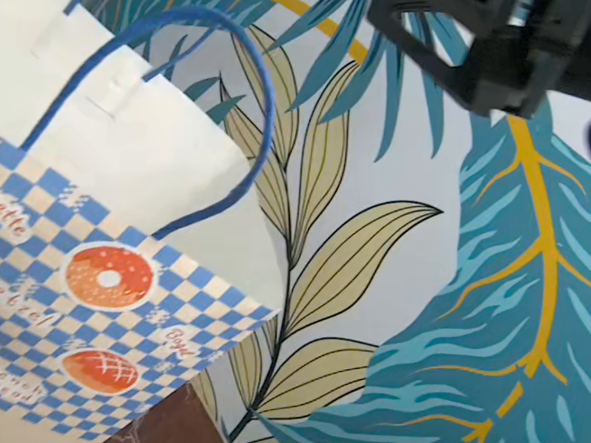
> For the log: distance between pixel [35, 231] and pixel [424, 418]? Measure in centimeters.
52.4 centimeters
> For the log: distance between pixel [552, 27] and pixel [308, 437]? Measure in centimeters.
57.2 centimeters
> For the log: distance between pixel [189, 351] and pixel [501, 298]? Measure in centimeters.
38.9 centimeters
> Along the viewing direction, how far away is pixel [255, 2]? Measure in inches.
26.1 inches
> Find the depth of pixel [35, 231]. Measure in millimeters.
241 millimeters
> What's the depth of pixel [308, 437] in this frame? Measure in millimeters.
708 millimeters
